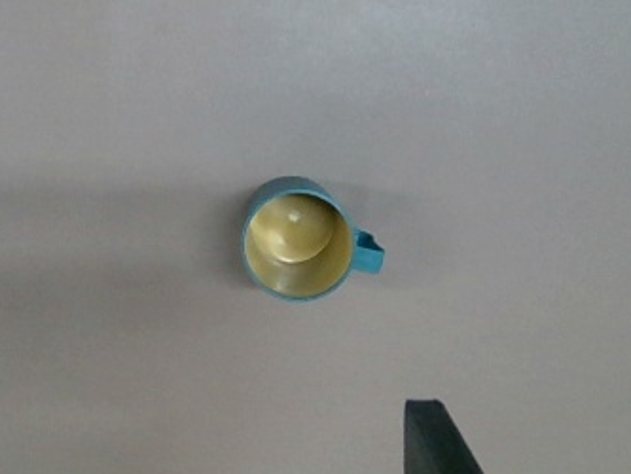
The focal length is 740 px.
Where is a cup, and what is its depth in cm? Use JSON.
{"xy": [302, 245], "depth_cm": 60.3}
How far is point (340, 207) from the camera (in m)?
0.556
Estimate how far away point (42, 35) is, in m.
0.611
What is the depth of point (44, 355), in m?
0.636
